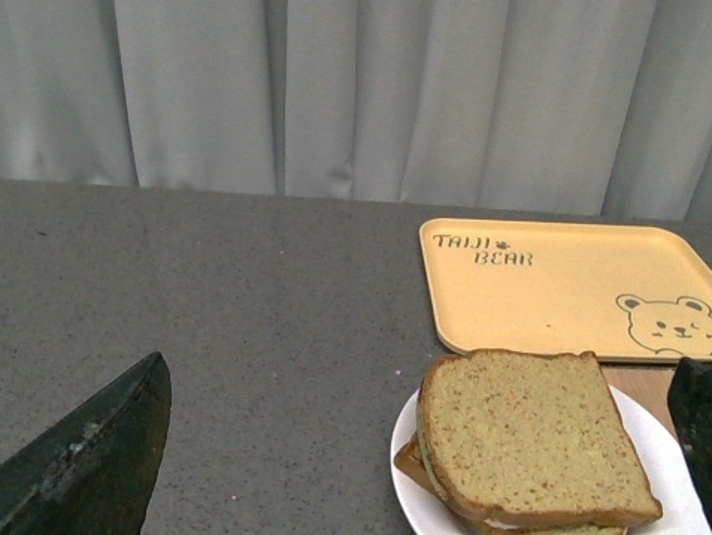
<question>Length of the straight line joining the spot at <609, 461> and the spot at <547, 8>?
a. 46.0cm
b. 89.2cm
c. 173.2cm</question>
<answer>a</answer>
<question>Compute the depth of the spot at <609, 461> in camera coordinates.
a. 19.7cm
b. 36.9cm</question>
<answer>b</answer>
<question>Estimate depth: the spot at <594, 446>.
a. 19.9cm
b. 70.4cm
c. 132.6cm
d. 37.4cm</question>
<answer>d</answer>
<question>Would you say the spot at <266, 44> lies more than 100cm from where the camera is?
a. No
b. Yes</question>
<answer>a</answer>
